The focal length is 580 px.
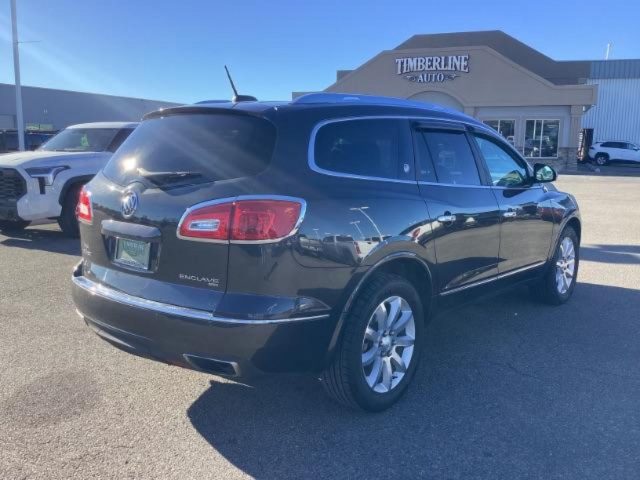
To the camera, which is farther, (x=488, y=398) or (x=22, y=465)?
(x=488, y=398)

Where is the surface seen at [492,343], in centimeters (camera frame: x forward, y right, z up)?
(487, 145, -88)

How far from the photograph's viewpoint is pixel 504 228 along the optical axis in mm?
4789

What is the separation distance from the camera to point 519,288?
20.8 feet

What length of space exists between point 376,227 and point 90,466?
6.63 ft

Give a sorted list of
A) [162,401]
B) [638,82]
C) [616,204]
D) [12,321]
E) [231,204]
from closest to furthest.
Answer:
[231,204] < [162,401] < [12,321] < [616,204] < [638,82]

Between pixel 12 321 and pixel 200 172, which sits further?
pixel 12 321

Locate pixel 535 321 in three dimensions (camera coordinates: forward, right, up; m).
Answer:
(5.46, 2.04, -0.77)

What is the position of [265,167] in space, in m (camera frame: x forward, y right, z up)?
(3.10, -0.29, 0.39)

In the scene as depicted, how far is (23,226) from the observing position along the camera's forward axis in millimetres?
10023

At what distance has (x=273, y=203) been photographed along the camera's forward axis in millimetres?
2979

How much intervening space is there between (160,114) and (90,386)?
1890 mm

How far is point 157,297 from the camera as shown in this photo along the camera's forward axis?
317 cm

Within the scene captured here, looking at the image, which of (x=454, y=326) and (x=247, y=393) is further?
(x=454, y=326)

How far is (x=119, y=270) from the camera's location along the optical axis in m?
3.44

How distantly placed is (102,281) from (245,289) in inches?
43.4

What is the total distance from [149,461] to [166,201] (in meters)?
1.39

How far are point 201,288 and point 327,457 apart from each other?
114 centimetres

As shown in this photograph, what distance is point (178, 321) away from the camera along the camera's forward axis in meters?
3.04

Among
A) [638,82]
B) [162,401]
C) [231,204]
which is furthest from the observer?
[638,82]

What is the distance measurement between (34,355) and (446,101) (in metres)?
34.9

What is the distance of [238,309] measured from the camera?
2.96 m

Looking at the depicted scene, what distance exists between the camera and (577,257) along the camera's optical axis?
6316 millimetres
